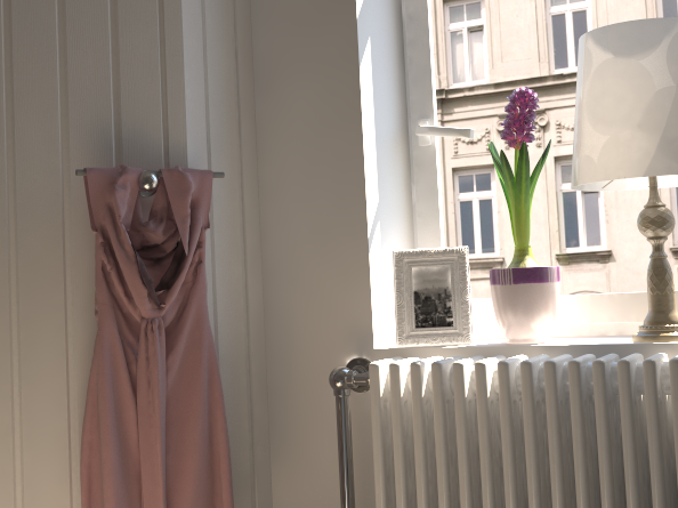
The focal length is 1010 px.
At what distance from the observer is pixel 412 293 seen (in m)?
2.32

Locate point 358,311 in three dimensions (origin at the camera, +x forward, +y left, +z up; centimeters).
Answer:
(233, -5, -13)

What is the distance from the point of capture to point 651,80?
77.5 inches

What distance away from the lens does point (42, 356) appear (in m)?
2.10

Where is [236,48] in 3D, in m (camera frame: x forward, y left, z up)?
(2.41, 0.25, 0.50)

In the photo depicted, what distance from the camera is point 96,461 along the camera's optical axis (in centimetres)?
208

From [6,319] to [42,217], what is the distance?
22 cm

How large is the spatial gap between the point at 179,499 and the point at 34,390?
1.23 feet

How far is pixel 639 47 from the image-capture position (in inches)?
78.1

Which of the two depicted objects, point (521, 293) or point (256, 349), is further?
point (256, 349)

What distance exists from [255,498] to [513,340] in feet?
2.33

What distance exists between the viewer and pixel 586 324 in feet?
7.72

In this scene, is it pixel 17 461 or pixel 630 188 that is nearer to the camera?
pixel 17 461

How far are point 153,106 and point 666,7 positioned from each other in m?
1.18

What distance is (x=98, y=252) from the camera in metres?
2.08

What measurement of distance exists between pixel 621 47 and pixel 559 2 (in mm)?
410

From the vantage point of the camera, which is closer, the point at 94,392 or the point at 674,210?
the point at 94,392

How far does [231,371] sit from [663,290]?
97 cm

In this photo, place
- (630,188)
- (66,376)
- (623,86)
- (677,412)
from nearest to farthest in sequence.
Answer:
(677,412) → (623,86) → (66,376) → (630,188)

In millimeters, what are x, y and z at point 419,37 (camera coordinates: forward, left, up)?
(2525, -204, 550)

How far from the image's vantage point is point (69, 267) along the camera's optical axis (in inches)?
84.0

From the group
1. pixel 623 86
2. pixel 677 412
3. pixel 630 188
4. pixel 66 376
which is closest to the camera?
pixel 677 412

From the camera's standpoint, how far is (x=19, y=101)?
6.92 feet
